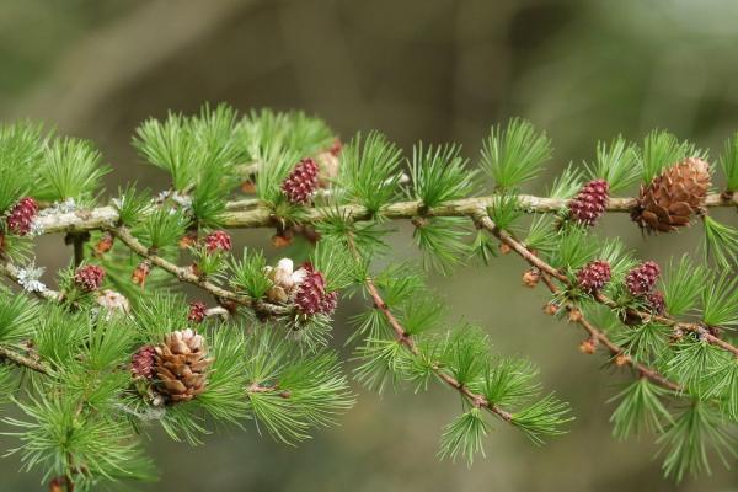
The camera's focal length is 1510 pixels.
How far does the thin twig at pixel column 415, row 349 sit from the small bud at pixel column 301, row 182 (cm)? A rough figure will do.
7 cm
Bigger in real life: the mature cone at pixel column 673, row 196 or the thin twig at pixel column 415, row 349?
the thin twig
How wide does the small bud at pixel column 301, row 182 measure (cm)? A rough figure will do.
1 cm
Compute the depth of the mature cone at pixel column 673, row 196 in camera coordinates. (in cm) A rough figure will do.
47 cm
Give me the range from the camera to the small bud at pixel column 301, row 182. (in cm) A rough figure will do.
49 cm
